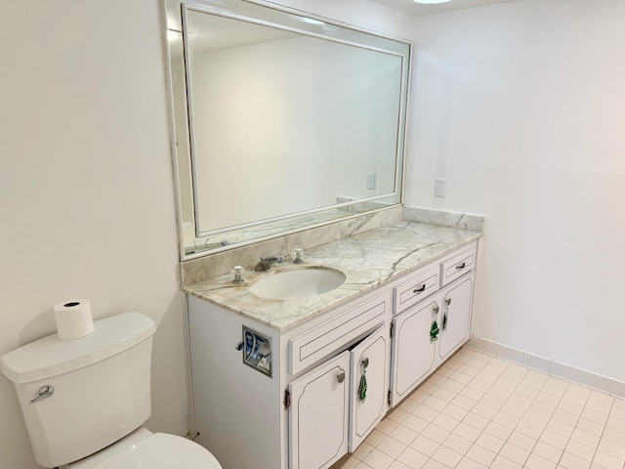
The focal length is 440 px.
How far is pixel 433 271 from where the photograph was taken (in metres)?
2.28

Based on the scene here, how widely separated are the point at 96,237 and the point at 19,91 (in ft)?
1.62

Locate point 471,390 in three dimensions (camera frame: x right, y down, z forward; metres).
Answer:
(0.90, 0.88, 2.47)

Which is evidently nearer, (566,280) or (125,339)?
(125,339)

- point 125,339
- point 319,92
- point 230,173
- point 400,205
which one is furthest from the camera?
point 400,205

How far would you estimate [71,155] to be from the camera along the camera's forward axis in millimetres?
1389

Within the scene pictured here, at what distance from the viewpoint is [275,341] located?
1.46 meters

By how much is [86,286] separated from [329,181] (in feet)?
4.86

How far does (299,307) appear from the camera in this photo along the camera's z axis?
1562 mm

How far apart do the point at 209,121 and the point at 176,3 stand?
0.44m

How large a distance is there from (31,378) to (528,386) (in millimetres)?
2449

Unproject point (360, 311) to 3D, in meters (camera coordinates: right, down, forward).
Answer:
(0.20, 0.31, 1.80)

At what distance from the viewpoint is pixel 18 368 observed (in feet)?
4.03

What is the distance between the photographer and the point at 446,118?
8.93 ft

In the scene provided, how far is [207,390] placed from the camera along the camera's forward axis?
1806 millimetres

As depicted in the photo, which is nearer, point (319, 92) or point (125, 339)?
point (125, 339)

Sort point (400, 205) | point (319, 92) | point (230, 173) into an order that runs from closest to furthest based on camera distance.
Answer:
point (230, 173)
point (319, 92)
point (400, 205)

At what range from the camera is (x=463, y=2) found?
2424 mm

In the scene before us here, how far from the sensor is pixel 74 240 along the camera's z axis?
1438 mm

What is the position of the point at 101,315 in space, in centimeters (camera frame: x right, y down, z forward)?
(-74, 28, 154)

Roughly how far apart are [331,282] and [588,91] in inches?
65.2

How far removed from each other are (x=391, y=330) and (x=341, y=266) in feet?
1.24

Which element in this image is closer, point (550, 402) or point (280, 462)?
point (280, 462)
